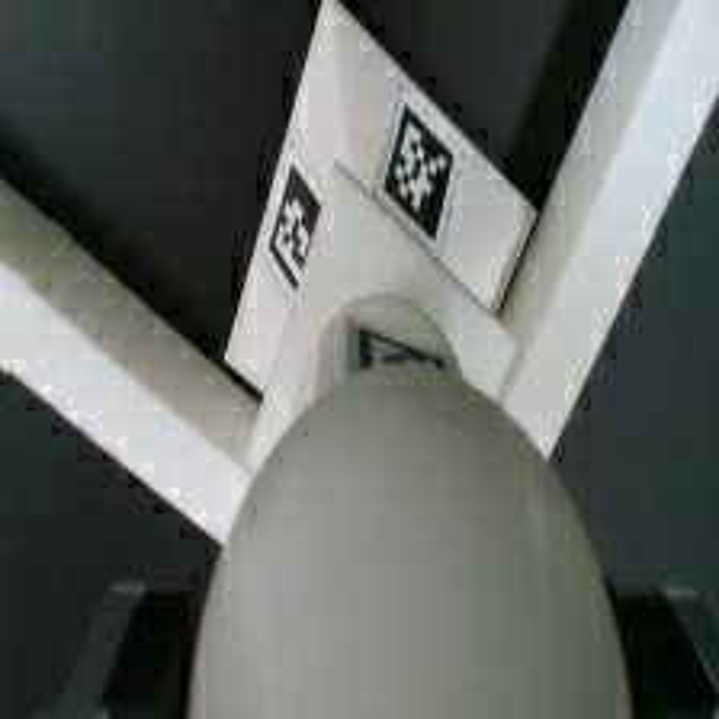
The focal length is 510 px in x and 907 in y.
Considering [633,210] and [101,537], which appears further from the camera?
[101,537]

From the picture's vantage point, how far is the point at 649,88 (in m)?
0.15

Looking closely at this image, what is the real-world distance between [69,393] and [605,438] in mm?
206

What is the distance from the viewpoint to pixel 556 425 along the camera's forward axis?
173 millimetres

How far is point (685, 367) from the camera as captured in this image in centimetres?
20.7

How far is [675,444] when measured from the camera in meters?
0.21

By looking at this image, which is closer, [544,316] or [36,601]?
[544,316]

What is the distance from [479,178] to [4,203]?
0.17 m

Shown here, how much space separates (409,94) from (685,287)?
11.9cm

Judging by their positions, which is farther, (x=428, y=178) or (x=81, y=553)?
(x=81, y=553)

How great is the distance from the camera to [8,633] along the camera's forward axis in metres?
0.23

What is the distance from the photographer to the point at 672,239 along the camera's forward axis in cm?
19.5

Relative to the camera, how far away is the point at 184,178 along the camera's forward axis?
18.8 cm

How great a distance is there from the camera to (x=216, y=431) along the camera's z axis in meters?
0.18

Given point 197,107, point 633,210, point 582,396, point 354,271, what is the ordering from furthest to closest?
1. point 582,396
2. point 197,107
3. point 633,210
4. point 354,271

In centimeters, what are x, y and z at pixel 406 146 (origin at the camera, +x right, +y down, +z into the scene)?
(1.4, -3.9, 17.1)

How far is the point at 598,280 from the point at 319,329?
9.2 cm

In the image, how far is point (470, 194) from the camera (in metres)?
0.18

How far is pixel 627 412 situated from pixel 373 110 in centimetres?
12.9

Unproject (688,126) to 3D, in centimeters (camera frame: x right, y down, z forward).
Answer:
(9.8, -3.8, 15.3)

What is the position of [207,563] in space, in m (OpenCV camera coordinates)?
(-0.070, 0.052, 0.226)

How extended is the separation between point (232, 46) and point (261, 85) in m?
0.01

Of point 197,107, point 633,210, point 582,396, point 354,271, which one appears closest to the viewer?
point 354,271
